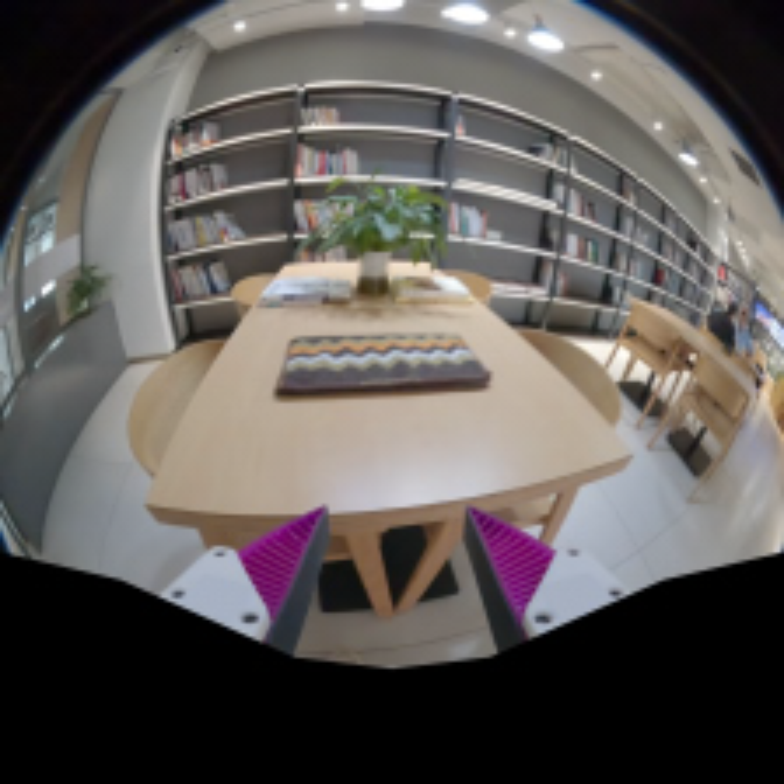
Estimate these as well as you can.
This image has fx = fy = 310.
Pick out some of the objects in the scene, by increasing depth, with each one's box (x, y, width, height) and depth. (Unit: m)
- wooden table: [147, 298, 483, 318], 0.331 m
- wooden chair: [126, 340, 98, 136], 0.503 m
- wooden chair: [490, 329, 133, 213], 0.656 m
- book: [256, 276, 98, 32], 0.791 m
- book: [392, 276, 80, 28], 0.825 m
- white plant pot: [357, 252, 35, 42], 0.848 m
- wooden chair: [231, 273, 42, 45], 1.115 m
- wooden chair: [441, 270, 53, 34], 1.241 m

